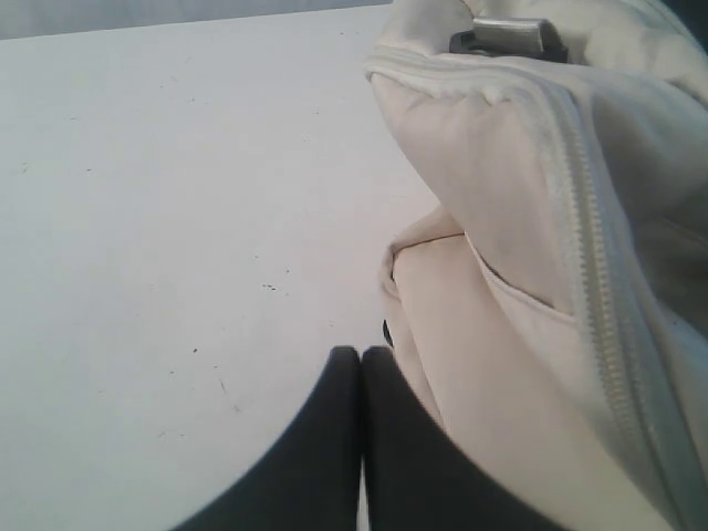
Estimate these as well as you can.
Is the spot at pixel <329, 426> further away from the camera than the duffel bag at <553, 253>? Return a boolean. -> false
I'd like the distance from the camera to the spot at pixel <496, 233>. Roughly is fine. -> 142 millimeters
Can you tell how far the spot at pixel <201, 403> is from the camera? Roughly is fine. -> 267 millimeters
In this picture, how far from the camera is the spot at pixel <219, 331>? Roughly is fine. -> 301 millimeters
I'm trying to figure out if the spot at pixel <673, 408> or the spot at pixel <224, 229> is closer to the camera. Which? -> the spot at pixel <673, 408>
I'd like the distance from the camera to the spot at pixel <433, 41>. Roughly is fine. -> 216 millimeters
